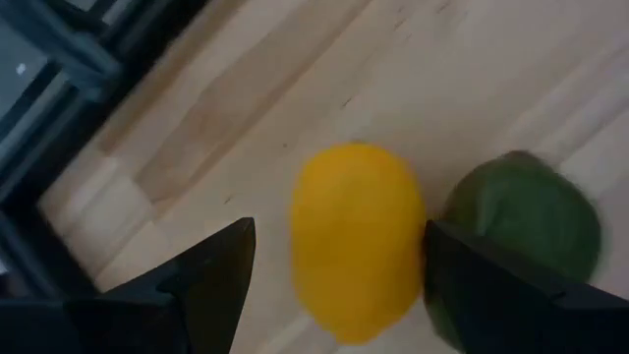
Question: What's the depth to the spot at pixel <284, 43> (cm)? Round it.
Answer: That's 16 cm.

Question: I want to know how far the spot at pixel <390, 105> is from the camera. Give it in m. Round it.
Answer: The depth is 0.15 m.

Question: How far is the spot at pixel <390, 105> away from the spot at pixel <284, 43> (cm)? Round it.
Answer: Around 6 cm, point to point.

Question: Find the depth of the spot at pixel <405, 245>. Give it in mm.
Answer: 109 mm or so.

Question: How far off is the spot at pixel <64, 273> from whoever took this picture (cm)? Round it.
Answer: It's 17 cm away.

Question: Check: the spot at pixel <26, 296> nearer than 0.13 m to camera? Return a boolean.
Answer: False

